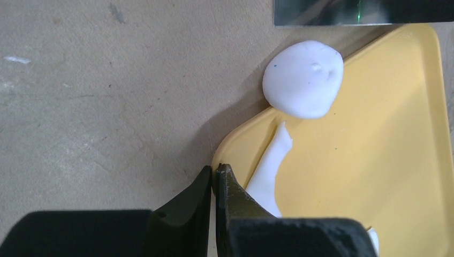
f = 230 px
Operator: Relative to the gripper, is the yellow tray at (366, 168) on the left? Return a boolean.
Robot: false
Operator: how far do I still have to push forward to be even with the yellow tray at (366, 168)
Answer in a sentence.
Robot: The remaining forward travel before the fingers are even with the yellow tray at (366, 168) is 3.1 centimeters.
